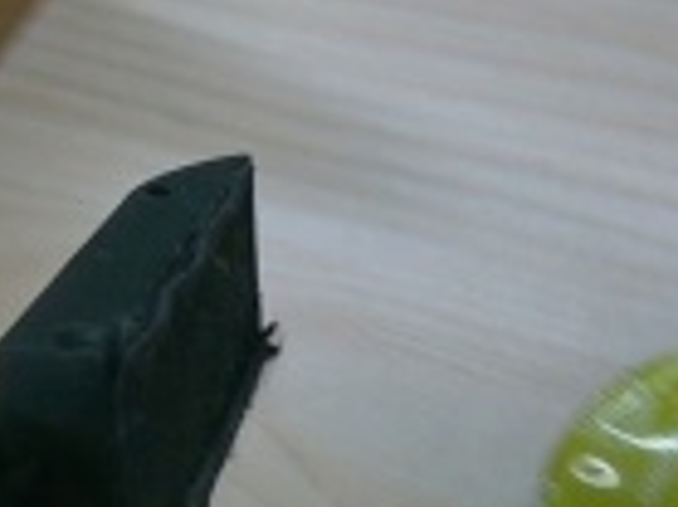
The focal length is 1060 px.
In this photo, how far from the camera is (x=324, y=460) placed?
18.2cm

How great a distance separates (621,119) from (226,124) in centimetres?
8.0

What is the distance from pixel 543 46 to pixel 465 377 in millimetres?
74

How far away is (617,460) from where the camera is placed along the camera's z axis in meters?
0.14

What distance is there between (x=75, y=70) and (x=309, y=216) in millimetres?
68

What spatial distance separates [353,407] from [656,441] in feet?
0.20

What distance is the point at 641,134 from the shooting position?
199mm

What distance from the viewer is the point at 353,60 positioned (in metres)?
0.22

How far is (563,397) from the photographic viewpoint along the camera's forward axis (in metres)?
0.18

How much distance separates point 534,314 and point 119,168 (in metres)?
0.09

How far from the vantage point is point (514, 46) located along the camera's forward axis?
216 millimetres

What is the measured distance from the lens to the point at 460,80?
0.704 ft

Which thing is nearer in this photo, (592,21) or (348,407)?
(348,407)

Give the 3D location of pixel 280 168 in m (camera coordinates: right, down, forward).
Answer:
(-0.011, -0.017, 0.213)

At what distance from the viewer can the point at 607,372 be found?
0.584 feet

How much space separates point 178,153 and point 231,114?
0.01m

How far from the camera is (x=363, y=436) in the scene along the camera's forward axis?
18.2cm

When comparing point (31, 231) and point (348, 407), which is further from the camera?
point (31, 231)

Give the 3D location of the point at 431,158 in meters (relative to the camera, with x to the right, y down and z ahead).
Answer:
(0.018, -0.019, 0.207)

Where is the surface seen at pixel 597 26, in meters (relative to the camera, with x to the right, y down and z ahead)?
(0.054, -0.047, 0.214)
